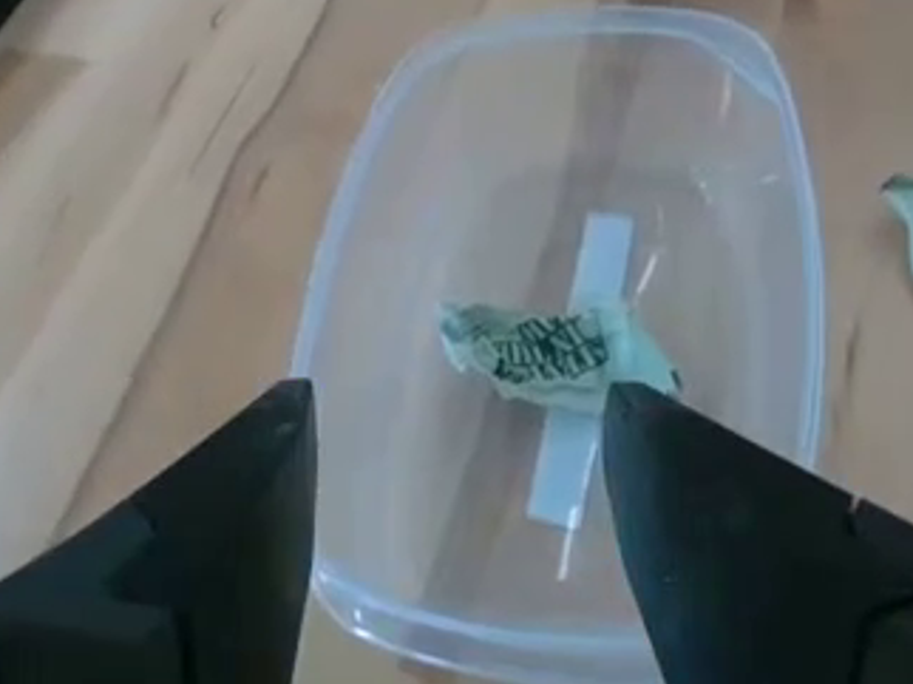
What forward distance along the gripper's axis separates the fingertips from the bin located at (528, 154)?
[A] 6.1 inches [B] 10.1 inches
Answer: [A] 6.1 inches
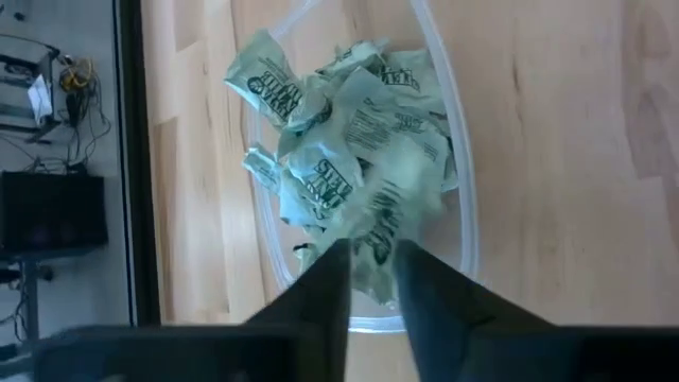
What forward distance along the gripper's axis separates the fingertips from the tub located at (460, 202)?
[A] 1.0 inches [B] 0.2 inches [C] 2.0 inches [D] 0.5 inches
Answer: [C] 2.0 inches
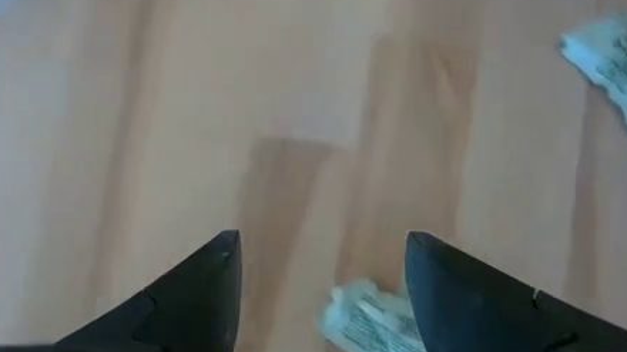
What forward distance along the gripper's axis separates the fingertips from the sachet located at (384, 335)?
[A] 10.6 inches [B] 3.5 inches [C] 2.0 inches [D] 6.1 inches
Answer: [C] 2.0 inches
